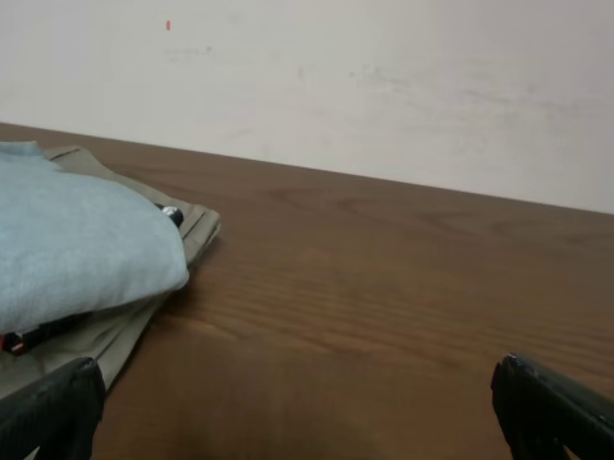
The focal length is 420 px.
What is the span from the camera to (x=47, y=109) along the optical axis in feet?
1.951

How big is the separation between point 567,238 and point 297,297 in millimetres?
395

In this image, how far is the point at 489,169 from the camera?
60.9cm

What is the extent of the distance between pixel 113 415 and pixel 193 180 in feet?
1.074

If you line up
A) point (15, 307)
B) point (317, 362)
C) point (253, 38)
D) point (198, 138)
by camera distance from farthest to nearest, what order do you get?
point (198, 138) → point (253, 38) → point (317, 362) → point (15, 307)

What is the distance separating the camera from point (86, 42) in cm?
54.4

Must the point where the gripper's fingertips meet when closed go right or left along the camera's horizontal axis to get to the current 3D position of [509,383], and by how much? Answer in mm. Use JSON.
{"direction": "right", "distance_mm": 47}

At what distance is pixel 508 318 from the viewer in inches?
15.25

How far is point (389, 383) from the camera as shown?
30.4 centimetres

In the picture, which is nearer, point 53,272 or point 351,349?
point 53,272

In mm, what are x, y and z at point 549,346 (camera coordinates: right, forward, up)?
(211, 364, -102)

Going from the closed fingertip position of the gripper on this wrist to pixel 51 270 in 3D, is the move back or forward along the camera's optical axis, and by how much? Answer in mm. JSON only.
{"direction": "forward", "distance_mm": 116}

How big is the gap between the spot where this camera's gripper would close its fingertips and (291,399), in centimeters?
20.2

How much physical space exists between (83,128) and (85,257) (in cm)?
46.2

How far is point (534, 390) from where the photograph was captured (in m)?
0.081

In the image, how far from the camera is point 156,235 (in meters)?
0.267

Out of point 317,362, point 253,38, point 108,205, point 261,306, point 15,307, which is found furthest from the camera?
point 253,38

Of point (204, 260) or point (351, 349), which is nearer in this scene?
point (351, 349)

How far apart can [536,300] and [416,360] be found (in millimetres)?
174

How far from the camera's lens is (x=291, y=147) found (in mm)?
601

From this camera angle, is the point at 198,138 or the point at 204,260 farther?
the point at 198,138

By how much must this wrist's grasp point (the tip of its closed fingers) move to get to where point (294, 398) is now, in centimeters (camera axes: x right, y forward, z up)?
(-0.6, 18.6, -8.0)

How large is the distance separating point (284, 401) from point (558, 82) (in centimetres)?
53.3

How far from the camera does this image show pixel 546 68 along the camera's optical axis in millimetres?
536

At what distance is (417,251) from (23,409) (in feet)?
1.414

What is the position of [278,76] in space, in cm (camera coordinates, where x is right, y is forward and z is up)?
(-3.9, 54.9, 20.4)

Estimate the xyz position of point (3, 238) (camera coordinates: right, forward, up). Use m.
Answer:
(-0.153, 0.204, -0.004)
